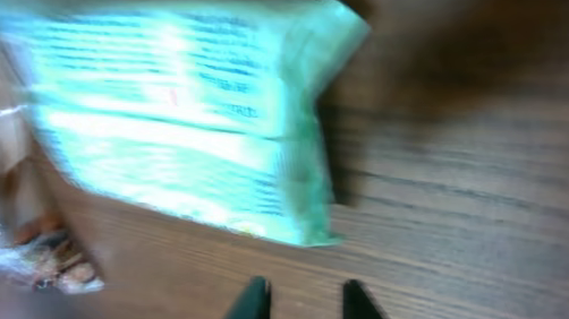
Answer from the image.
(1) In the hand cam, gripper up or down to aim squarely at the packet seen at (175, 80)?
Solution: up
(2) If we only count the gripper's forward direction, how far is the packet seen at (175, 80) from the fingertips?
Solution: roughly 2.9 cm
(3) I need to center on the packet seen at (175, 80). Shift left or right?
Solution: left
